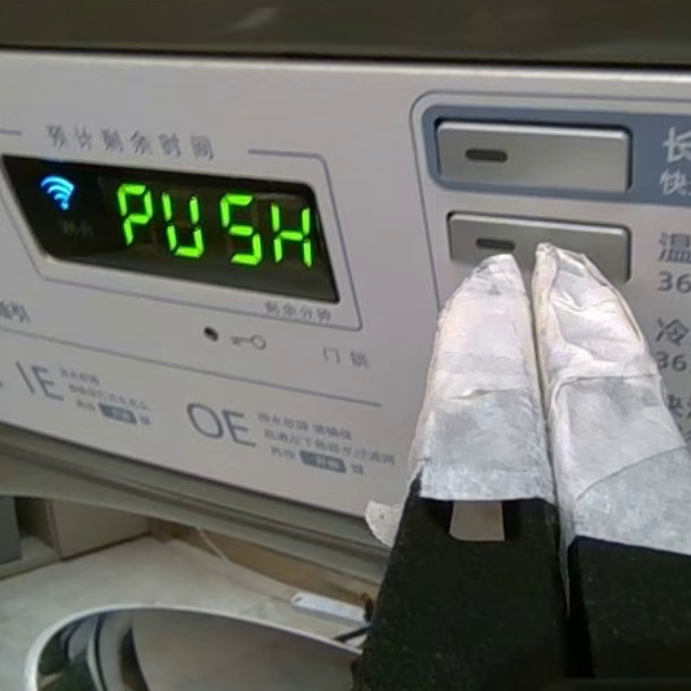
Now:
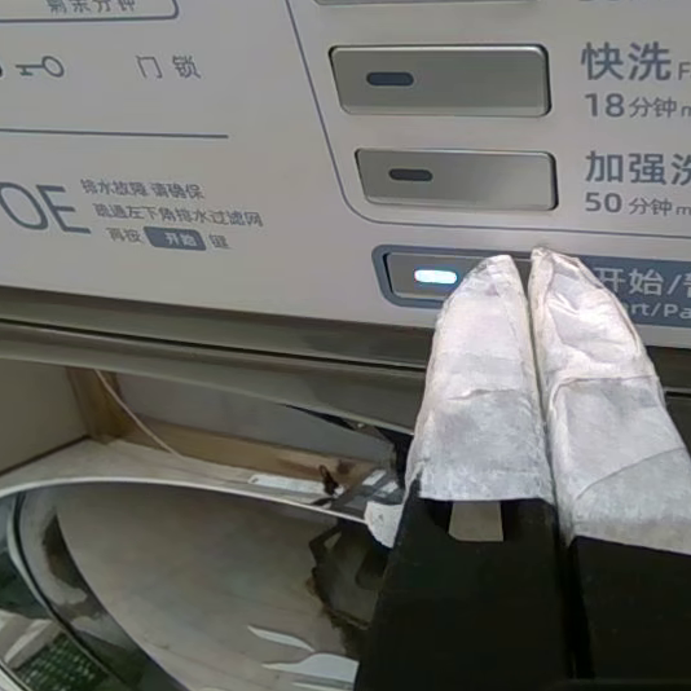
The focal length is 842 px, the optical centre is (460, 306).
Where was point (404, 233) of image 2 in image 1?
hidden
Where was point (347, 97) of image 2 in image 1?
hidden
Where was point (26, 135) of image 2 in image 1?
[223, 377]
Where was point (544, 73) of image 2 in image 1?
hidden
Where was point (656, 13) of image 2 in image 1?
out of view
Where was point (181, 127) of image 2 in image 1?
[346, 393]
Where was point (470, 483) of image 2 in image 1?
on the gripper
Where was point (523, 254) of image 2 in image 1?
hidden
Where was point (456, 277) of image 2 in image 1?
hidden
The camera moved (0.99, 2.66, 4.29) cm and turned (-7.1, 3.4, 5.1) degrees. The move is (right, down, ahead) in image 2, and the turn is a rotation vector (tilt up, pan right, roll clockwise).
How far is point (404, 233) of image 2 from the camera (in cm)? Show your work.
In image 1: hidden, so can't triangulate
Depth ~ 13.4 cm
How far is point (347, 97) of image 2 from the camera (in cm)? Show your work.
In image 1: hidden, so can't triangulate
Depth ~ 11.8 cm
